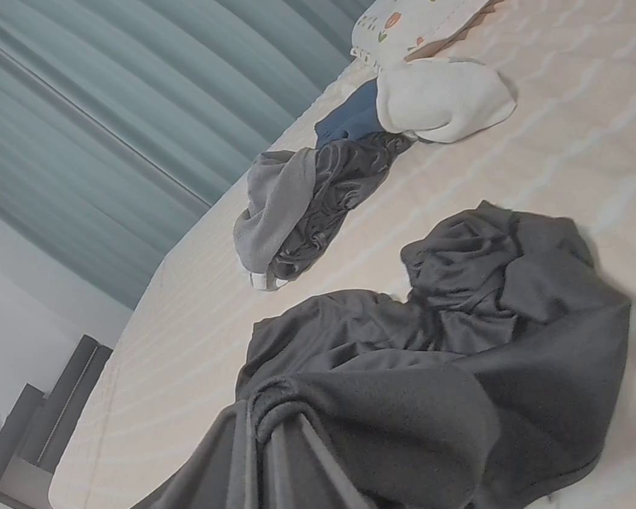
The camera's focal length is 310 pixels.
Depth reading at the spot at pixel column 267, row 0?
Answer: Measured from the camera, the spot at pixel column 267, row 0 is 118 centimeters away.
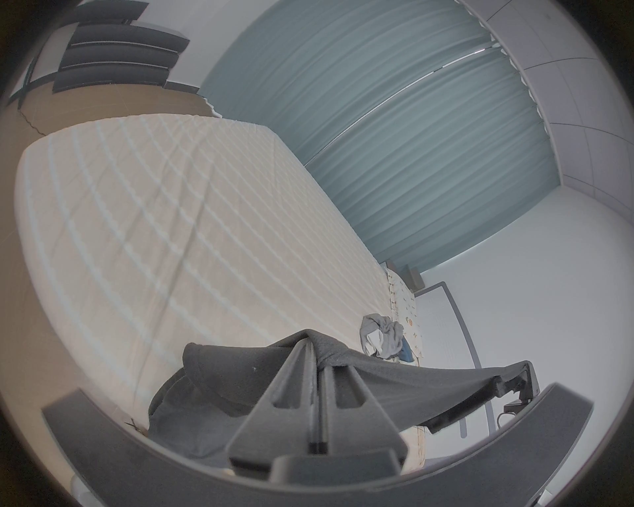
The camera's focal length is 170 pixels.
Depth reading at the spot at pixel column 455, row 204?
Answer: Measured from the camera, the spot at pixel column 455, row 204 is 135 centimeters away.
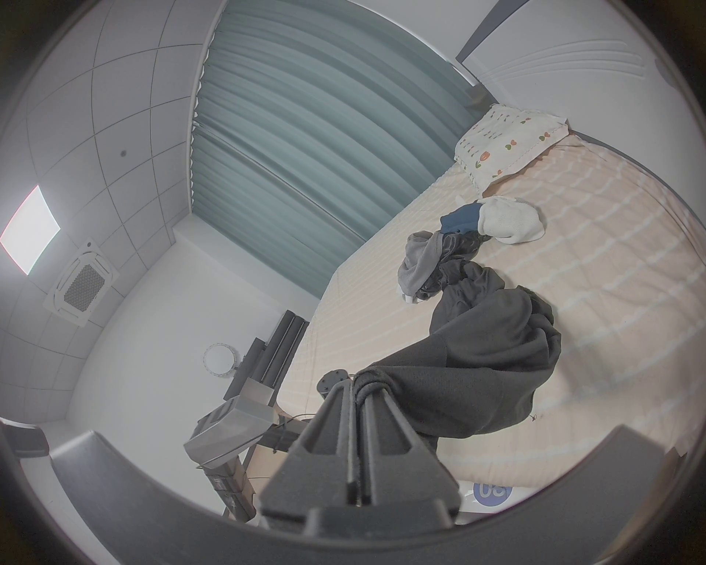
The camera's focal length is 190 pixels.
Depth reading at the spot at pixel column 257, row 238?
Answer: Measured from the camera, the spot at pixel column 257, row 238 is 263 centimeters away.
